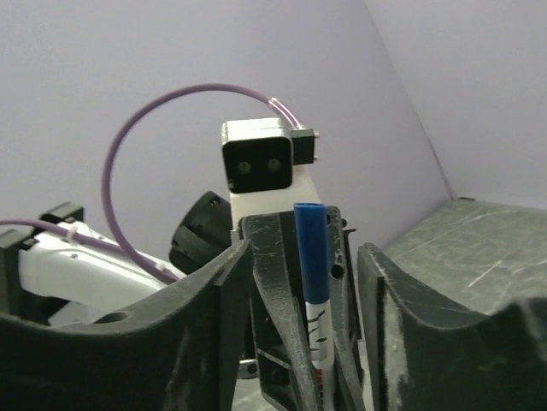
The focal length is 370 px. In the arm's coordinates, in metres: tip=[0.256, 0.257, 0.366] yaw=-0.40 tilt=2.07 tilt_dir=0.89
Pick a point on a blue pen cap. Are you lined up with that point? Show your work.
Blue pen cap: at (309, 213)
Where the gripper would land if it went straight down: (325, 286)
Offset right in the picture ≈ 0.009 m (measured in the arm's xy plane; from this camera angle, the point appears left of the landing spot)
Offset up in the picture ≈ -0.009 m (measured in the arm's xy plane; from this camera angle, the point appears above the landing spot)
Picture right, in the arm's axes = (cos(yaw), sin(yaw)) = (cos(-0.40), sin(-0.40)) = (0.921, -0.389)
Picture up, in the arm's axes = (-sin(yaw), cos(yaw)) = (0.389, 0.921)
Move = offset right × picture right + offset up × picture up = 0.009 × (0.921, -0.389) + (-0.009) × (0.389, 0.921) = (0.005, -0.012) m
Goal = tip + move = (0.256, 0.257) + (0.005, -0.012) = (0.261, 0.245) m
Length of the move = √(0.005² + (-0.012)²) = 0.013 m
Lined up (within 0.02 m)? 0.013 < 0.02, so yes
